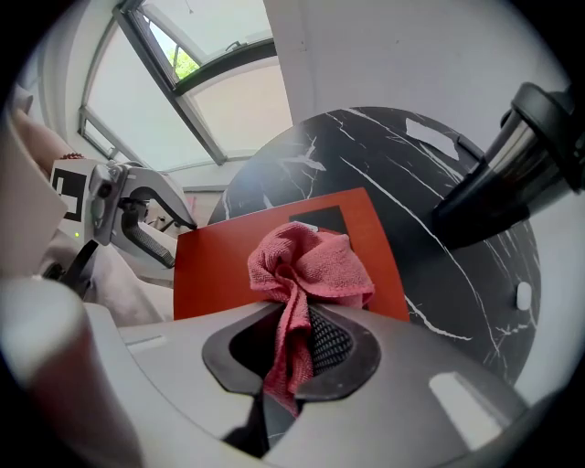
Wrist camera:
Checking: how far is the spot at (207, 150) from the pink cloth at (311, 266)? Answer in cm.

about 144.0 centimeters

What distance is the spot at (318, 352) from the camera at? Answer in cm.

about 7.5 centimeters

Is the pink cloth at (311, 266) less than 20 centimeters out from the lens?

yep

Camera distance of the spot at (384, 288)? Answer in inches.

about 3.5 inches

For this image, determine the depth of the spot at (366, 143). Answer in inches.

about 7.1 inches

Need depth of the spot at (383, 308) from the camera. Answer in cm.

about 8.5 centimeters

